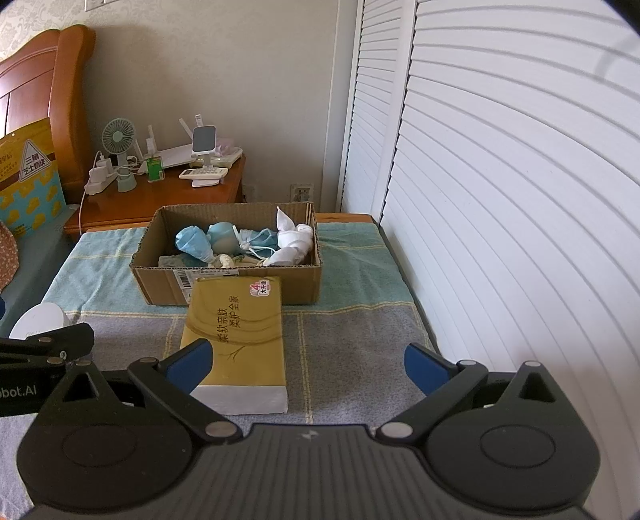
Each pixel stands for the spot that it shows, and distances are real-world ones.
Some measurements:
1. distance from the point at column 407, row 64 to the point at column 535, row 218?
approximately 31.6 centimetres
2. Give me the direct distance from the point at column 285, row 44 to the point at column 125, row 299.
approximately 83.7 centimetres
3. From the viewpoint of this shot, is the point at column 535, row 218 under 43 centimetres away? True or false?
true
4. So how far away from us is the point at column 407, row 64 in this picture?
approximately 34.3 centimetres
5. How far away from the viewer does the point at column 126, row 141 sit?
approximately 64.8 centimetres
